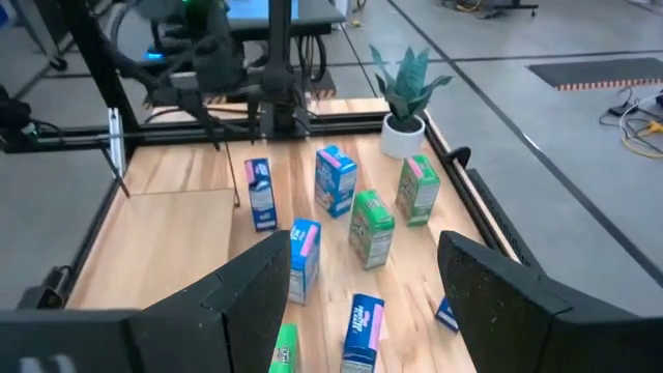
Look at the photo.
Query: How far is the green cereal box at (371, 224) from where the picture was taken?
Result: 20.4 inches.
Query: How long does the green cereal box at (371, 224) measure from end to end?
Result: 5.5 inches.
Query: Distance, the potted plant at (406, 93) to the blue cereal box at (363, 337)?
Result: 21.3 inches.
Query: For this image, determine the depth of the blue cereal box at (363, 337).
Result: 14.9 inches.
